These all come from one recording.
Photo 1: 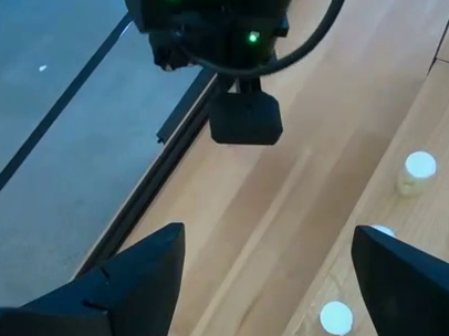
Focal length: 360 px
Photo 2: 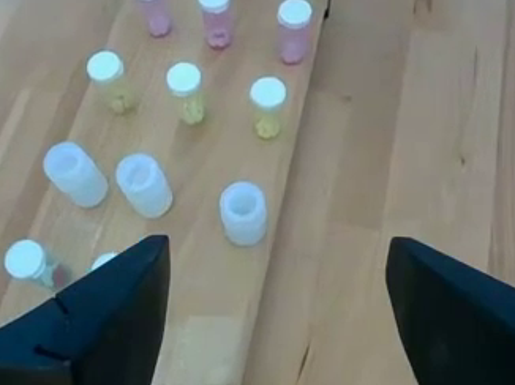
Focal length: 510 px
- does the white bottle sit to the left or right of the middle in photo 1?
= right
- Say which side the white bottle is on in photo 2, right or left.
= left
